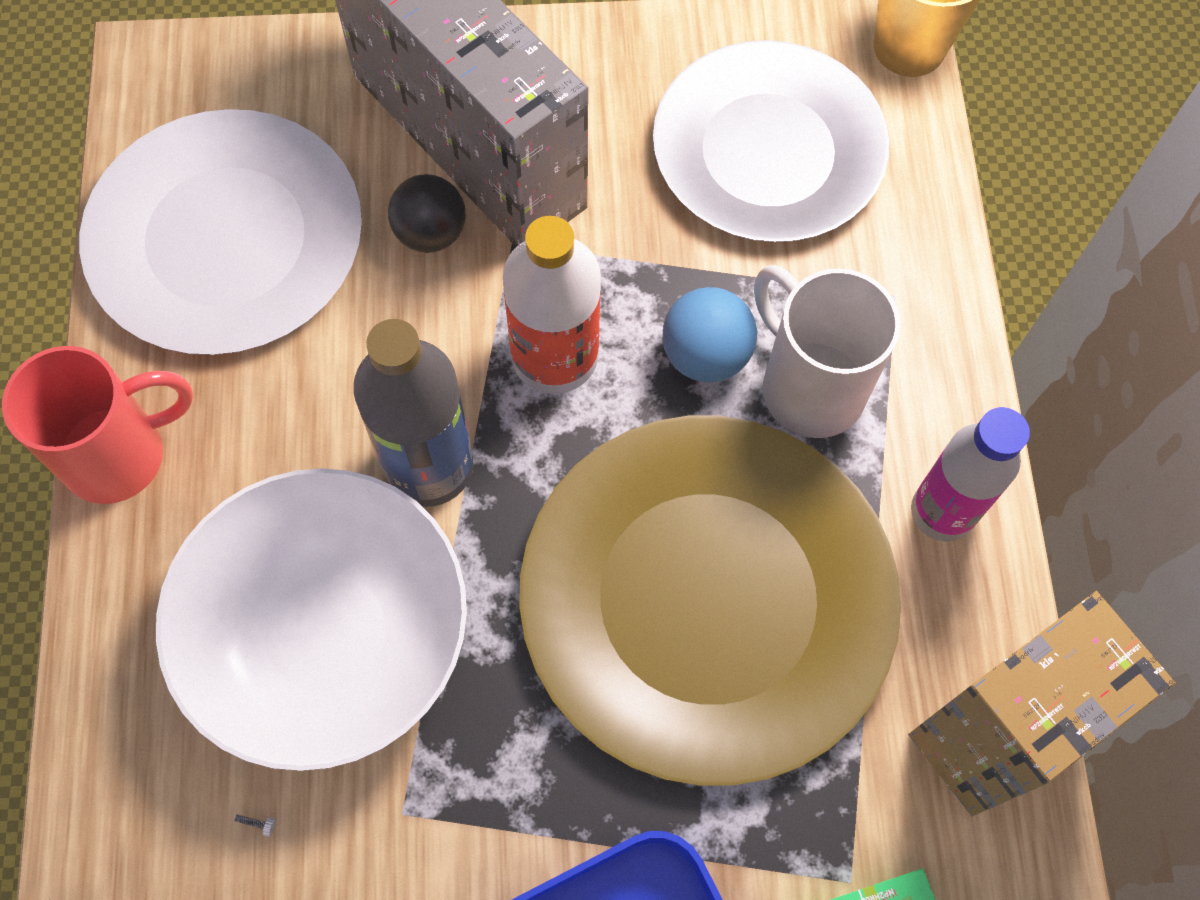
[request] Range to point (1143, 427)?
[reply] 1.451m
[request] Range to the mug at (75, 407)?
[reply] 0.961m
[request] Range to the plate at (710, 600)?
[reply] 0.936m
[request] Range to the ball at (426, 213)?
[reply] 0.986m
[request] Range to point (855, 145)?
[reply] 1.061m
[request] Range to the bottle at (970, 475)?
[reply] 0.856m
[request] Which one is more in the foreground, point (724, 745) or point (966, 46)?
[reply] Point (724, 745)
[request] point (1153, 426) further than 3.4m from cam
Return a boolean.
[reply] False
